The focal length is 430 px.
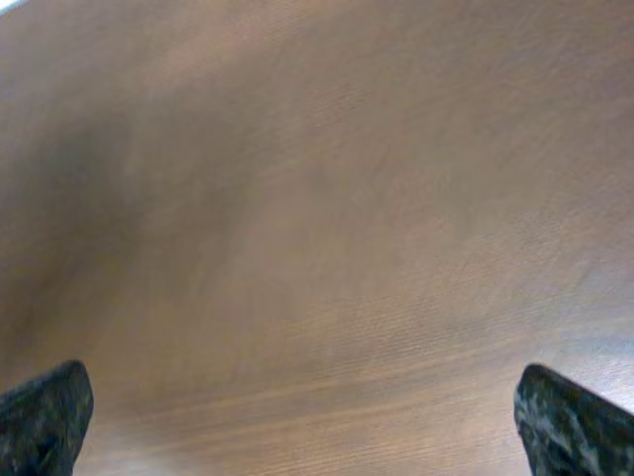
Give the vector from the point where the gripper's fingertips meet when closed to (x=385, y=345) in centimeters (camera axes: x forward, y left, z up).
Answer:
(18.2, -4.7, -3.5)

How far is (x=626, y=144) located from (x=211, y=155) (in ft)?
0.882

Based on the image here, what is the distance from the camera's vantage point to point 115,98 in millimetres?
341

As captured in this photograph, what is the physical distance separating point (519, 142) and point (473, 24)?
0.086m

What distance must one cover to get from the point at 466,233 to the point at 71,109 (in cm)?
32.7

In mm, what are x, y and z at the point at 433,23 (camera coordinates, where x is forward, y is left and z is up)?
(291, -79, 145)

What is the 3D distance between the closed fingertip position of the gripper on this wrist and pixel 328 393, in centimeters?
19.9

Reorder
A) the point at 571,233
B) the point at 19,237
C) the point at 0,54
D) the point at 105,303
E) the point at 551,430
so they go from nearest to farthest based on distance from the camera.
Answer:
the point at 551,430 < the point at 571,233 < the point at 105,303 < the point at 19,237 < the point at 0,54

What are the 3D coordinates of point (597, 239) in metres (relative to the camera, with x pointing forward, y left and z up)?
(0.257, -0.165, -0.001)

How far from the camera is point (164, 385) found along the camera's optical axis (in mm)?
307

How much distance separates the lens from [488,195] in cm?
27.2

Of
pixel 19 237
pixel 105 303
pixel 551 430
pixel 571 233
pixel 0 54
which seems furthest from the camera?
pixel 0 54

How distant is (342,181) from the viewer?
0.963 feet

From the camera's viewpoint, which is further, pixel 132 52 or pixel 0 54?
pixel 0 54

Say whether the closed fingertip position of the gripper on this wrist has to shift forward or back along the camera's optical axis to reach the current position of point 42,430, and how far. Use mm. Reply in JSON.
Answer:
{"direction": "back", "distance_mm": 18}

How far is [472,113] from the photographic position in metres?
0.280

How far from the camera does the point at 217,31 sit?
0.327 meters

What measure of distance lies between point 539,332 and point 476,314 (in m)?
0.037

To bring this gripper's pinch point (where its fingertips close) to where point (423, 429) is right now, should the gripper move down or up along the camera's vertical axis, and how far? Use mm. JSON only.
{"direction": "down", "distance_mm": 84}

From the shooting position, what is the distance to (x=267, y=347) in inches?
11.55

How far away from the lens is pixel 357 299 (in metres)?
0.283

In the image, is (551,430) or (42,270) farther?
(42,270)

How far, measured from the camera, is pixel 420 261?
277mm

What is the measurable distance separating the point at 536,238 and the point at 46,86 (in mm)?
401

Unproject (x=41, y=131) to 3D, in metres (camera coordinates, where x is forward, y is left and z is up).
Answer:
(0.355, 0.235, 0.091)

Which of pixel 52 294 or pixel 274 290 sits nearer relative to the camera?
pixel 274 290

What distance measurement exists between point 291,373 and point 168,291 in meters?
0.109
